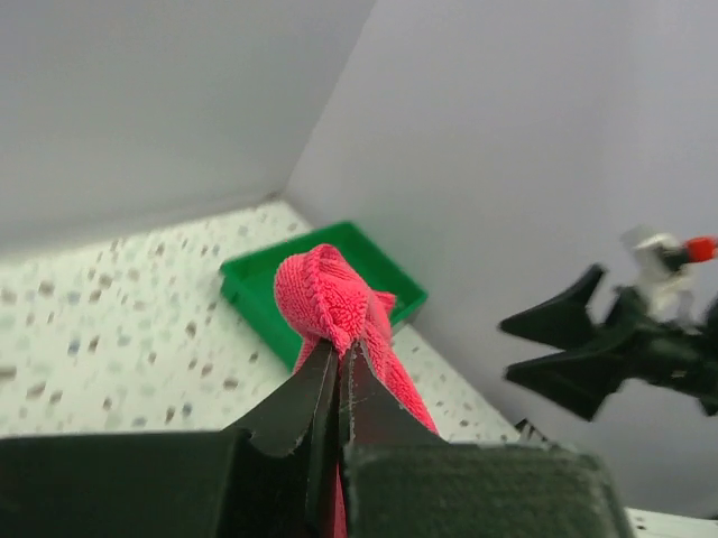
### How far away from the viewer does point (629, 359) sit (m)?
Looks like 0.363 metres.

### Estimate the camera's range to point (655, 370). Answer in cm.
Point (655, 370) sits about 37.1 centimetres away.

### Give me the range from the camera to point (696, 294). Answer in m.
Roughly 0.687 metres.

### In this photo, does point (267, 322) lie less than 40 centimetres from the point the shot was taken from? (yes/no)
No

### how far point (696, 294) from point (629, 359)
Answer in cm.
Roughly 44.5 centimetres.

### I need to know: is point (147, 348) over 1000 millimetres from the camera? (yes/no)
No

